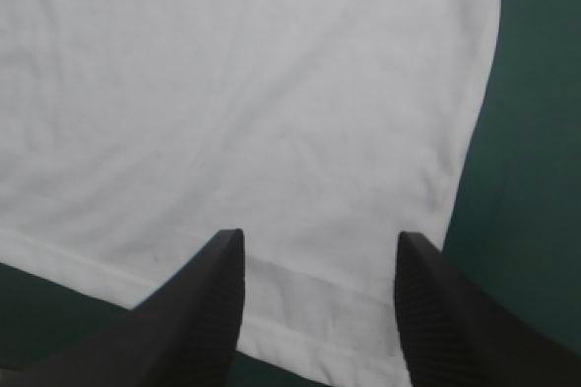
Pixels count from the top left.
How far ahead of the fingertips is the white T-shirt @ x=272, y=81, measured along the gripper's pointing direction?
Roughly 0.182 m
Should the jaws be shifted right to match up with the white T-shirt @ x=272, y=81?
No
